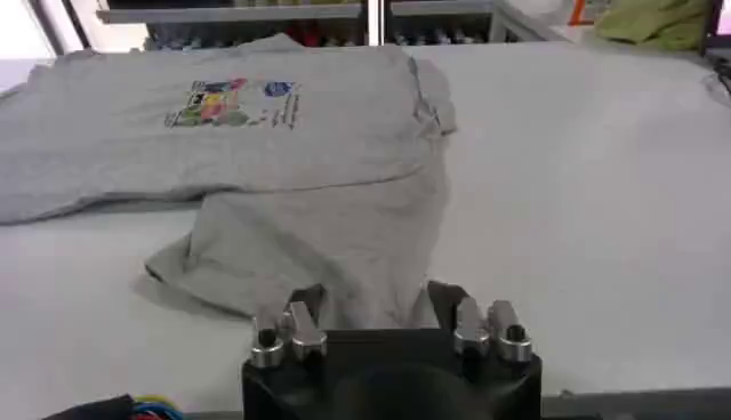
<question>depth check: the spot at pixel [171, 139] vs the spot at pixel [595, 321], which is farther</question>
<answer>The spot at pixel [171, 139] is further.</answer>
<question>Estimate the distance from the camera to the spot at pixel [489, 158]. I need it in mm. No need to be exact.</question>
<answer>363 millimetres, roughly.</answer>
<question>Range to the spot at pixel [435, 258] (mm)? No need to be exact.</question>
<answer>Close to 266 millimetres.</answer>
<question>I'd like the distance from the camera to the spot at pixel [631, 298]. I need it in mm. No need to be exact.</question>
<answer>It's about 235 millimetres away.</answer>
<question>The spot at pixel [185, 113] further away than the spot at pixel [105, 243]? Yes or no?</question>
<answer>Yes</answer>
